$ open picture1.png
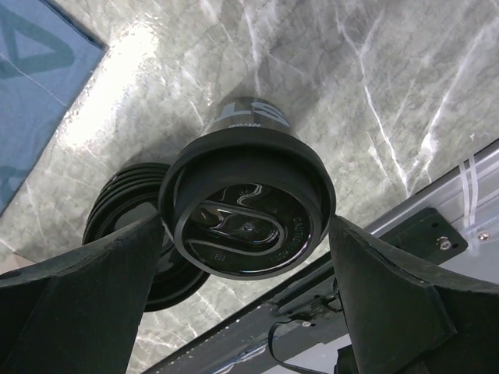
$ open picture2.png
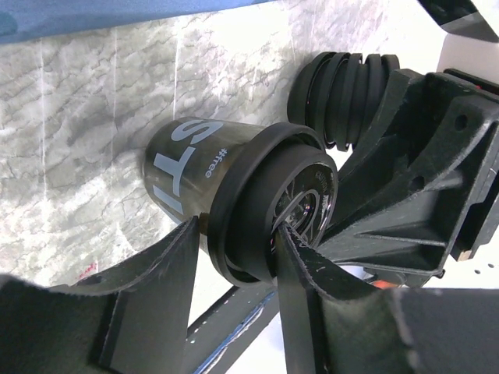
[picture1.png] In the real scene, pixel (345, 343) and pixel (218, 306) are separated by 18.6 cm, point to point.
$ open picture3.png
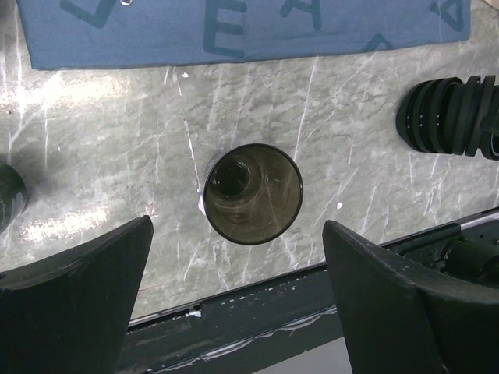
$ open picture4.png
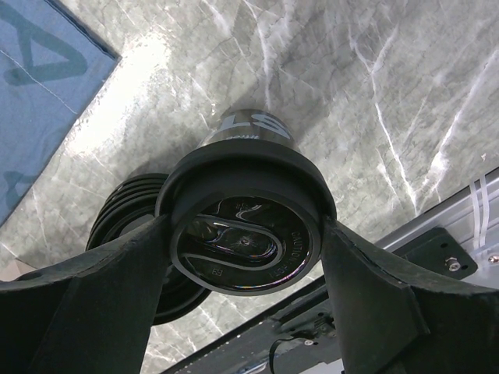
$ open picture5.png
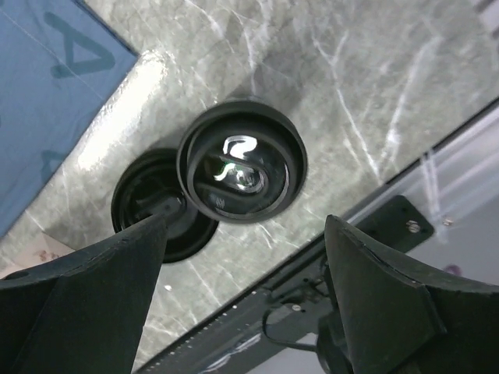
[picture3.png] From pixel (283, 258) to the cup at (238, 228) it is 12.6 cm.
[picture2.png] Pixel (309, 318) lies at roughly 6.0 cm from the camera.
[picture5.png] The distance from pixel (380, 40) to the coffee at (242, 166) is 17.0 cm.
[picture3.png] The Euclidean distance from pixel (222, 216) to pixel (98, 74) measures 18.1 cm.
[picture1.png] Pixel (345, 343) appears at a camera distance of 40.7 cm.
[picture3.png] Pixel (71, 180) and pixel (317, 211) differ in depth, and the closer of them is pixel (71, 180).
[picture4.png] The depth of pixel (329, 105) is 21.4 cm.
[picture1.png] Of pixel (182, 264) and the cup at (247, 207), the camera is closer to the cup at (247, 207).
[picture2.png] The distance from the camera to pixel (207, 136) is 16.0 cm.
